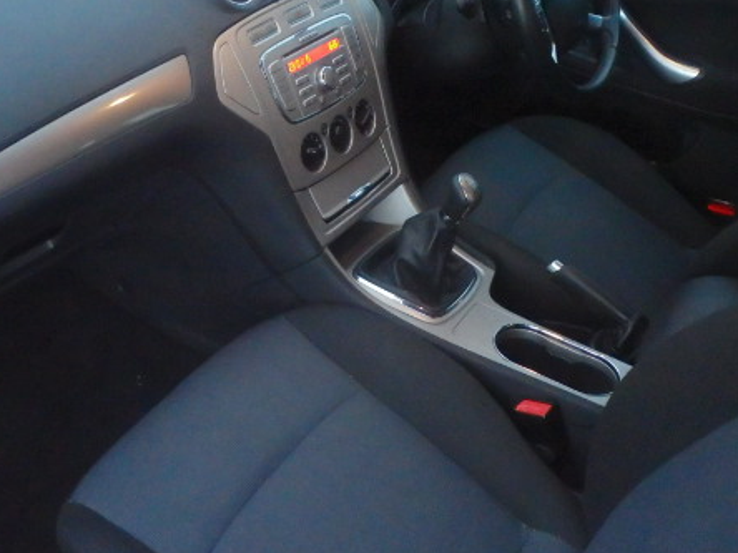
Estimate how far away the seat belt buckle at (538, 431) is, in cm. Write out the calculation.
Edges: (518, 401), (562, 457)
Actual size ≈ 9.1 cm
Size in the image = sqrt((562 - 518)^2 + (457 - 401)^2) = 71 px
Focal length ≈ 860 px
Distance = focal length * actual size / size in the image = 860 * 9.1 / 71 = 110.2 cm
